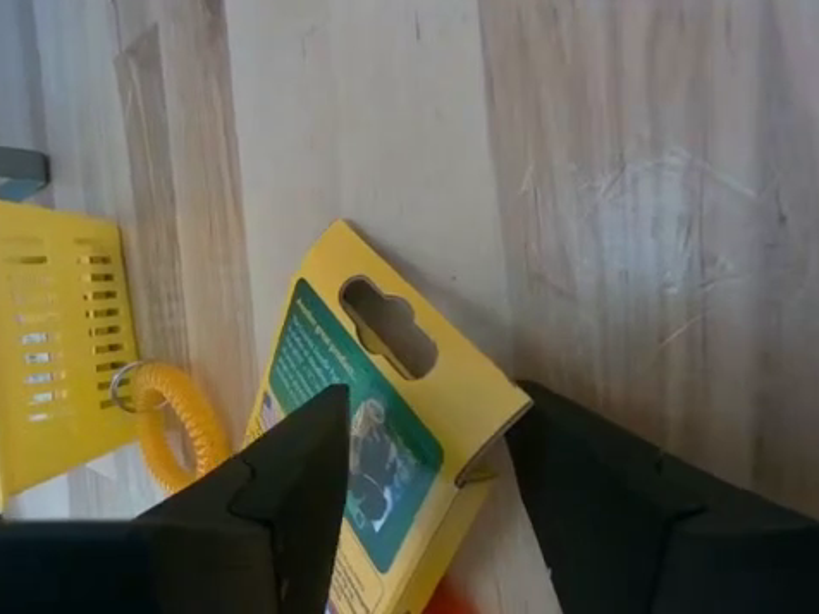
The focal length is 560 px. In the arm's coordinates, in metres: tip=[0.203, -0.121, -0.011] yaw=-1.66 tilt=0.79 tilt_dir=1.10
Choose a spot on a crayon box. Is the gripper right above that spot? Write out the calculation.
Crayon box: pixel (375, 446)
Going straight down, the gripper lands at: (439, 407)
Offset right in the picture ≈ -0.003 m
Offset up in the picture ≈ -0.004 m
Picture right, in the arm's axes = (cos(yaw), sin(yaw)) = (cos(-1.66), sin(-1.66)) = (-0.089, -0.996)
Picture up, in the arm's axes = (-sin(yaw), cos(yaw)) = (0.996, -0.089)
Move = offset right × picture right + offset up × picture up = -0.003 × (-0.089, -0.996) + (-0.004) × (0.996, -0.089) = (-0.004, 0.003) m
Target = tip + move = (0.203, -0.121) + (-0.004, 0.003) = (0.199, -0.118) m
Length of the move = √((-0.004)² + 0.003²) = 0.005 m
Lined up (within 0.02 m)? 0.005 < 0.02, so yes
